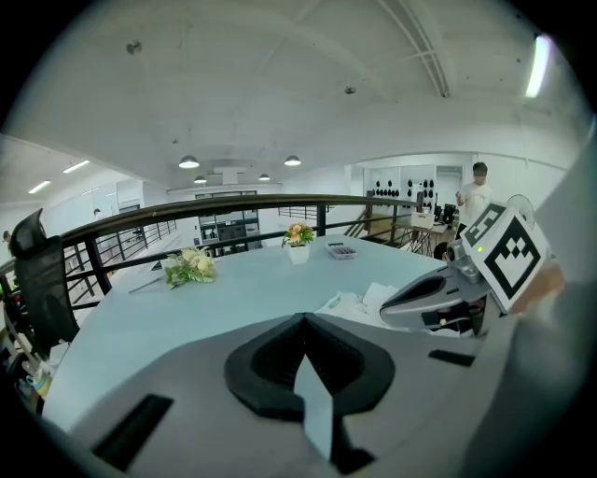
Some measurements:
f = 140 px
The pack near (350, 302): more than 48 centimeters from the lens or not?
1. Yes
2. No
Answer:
2
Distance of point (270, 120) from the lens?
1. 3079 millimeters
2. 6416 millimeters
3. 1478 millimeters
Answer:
1
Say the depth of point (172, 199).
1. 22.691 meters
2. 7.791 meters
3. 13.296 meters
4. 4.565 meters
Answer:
4
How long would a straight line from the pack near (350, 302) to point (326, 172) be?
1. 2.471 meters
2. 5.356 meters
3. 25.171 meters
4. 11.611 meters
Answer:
2
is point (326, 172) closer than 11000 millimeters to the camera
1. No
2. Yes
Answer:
2
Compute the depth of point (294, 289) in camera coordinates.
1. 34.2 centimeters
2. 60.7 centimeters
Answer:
1
